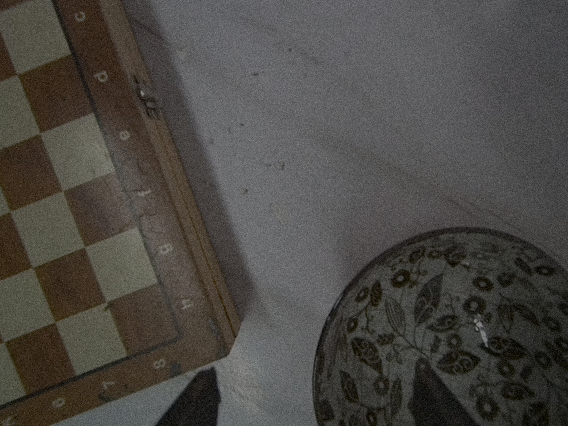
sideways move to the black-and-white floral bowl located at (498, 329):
right 10 cm
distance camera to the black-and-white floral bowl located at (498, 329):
18 cm
